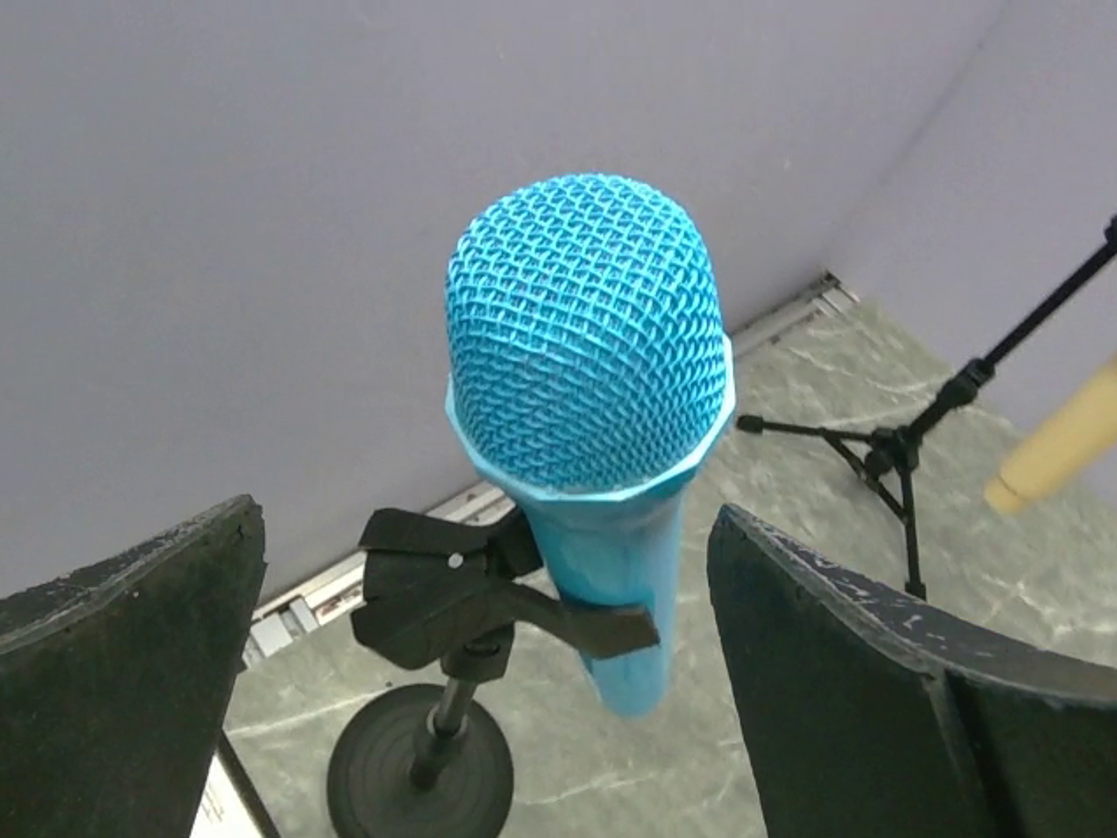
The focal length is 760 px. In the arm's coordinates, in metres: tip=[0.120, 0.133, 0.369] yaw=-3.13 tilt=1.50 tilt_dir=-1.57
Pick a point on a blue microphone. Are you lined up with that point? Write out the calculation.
Blue microphone: at (588, 386)
Spot straight below the gripper: (486, 514)
Gap right in the picture: about 0.007 m
Gap up in the picture: about -0.004 m
Picture right, in the arm's axes = (cos(yaw), sin(yaw)) = (cos(-3.13), sin(-3.13)) = (-1.000, -0.012)
Picture up, in the arm's axes = (-sin(yaw), cos(yaw)) = (0.012, -1.000)
Move = gap right * picture right + gap up * picture up = 0.007 * (-1.000, -0.012) + (-0.004) * (0.012, -1.000) = (-0.007, 0.004) m
New position = tip + move = (0.120, 0.133) + (-0.007, 0.004) = (0.113, 0.137) m
Length of the move = sqrt((-0.007)^2 + 0.004^2) = 0.008 m
Lined up (within 0.02 m)? 0.008 < 0.02, so yes
